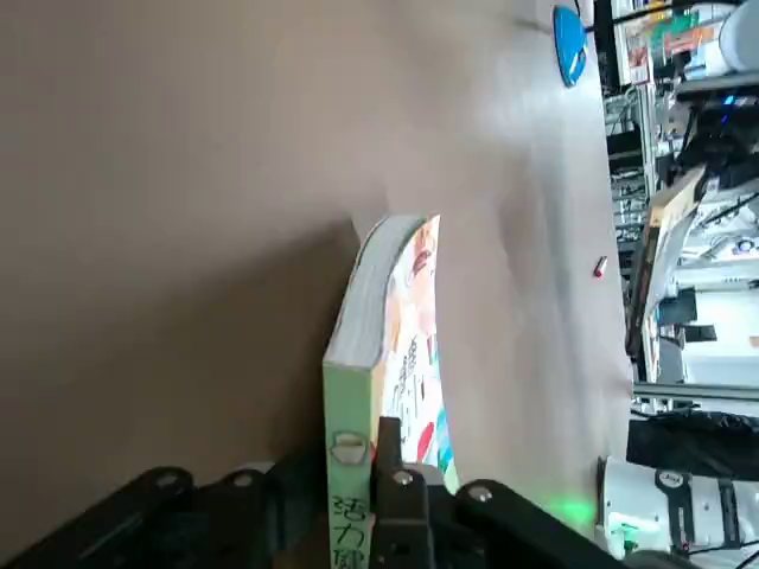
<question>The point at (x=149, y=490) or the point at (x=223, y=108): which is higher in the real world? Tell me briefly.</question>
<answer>Of the point at (x=149, y=490) and the point at (x=223, y=108), the point at (x=149, y=490) is higher.</answer>
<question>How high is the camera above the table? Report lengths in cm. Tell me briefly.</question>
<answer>The camera is 15.6 cm above the table.</answer>
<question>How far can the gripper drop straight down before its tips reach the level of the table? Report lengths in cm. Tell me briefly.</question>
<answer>To bring its tips level with the table, the hand must descend 6.1 cm.</answer>
